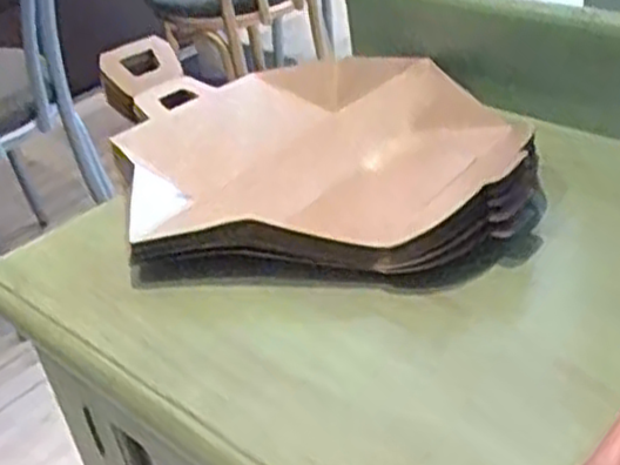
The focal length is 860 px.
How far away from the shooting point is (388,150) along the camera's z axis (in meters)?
0.723

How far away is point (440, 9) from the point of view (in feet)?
2.480

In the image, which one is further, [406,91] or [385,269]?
[406,91]

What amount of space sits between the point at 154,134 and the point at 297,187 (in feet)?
0.435

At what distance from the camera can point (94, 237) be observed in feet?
2.094

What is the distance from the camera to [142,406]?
0.518 metres

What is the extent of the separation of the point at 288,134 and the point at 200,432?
32.9 cm

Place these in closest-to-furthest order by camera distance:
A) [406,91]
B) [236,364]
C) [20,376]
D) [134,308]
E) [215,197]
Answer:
[236,364]
[134,308]
[215,197]
[406,91]
[20,376]

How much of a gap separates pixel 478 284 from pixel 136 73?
39.9 centimetres

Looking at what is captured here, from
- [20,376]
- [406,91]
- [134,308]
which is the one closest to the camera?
[134,308]

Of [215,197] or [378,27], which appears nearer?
[215,197]

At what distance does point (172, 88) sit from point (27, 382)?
1.166m

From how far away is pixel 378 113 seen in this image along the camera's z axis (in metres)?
0.754

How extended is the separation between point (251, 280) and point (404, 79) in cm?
27.9

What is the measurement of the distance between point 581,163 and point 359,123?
21.9cm

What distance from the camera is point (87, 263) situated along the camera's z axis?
2.052ft

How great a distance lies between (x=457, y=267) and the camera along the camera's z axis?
56.0cm

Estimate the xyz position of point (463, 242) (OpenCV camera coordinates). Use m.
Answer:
(0.100, 0.006, 0.555)

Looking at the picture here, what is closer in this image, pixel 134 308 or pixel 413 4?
pixel 134 308

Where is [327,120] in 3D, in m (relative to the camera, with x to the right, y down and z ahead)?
(0.015, -0.099, 0.762)

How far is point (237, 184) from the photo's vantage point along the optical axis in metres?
0.697

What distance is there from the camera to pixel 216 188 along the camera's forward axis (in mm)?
690

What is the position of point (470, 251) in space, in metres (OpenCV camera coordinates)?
(0.105, 0.013, 0.559)
